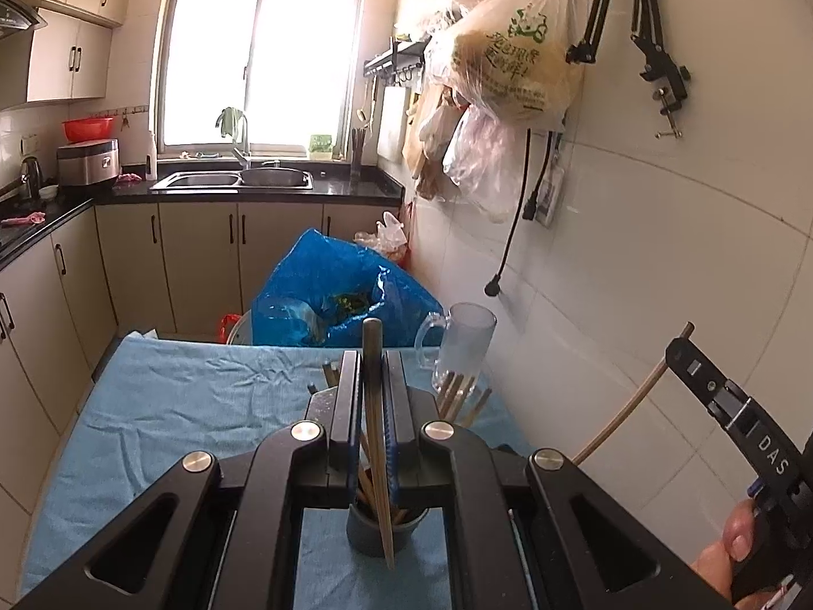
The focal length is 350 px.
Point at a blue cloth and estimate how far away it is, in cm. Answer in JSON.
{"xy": [163, 400], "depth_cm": 46.2}
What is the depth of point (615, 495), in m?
0.378
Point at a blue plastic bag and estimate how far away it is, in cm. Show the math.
Location: (297, 309)
Edge pixels: (263, 287), (426, 290)
Apparent size = sqrt((426 - 263)^2 + (290 - 287)^2) = 163 px
Physical size ≈ 40.8 cm
Distance = focal length * physical size / apparent size = 350 * 40.8 / 163 = 87.6 cm
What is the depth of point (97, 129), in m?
1.340
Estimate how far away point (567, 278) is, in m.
0.570
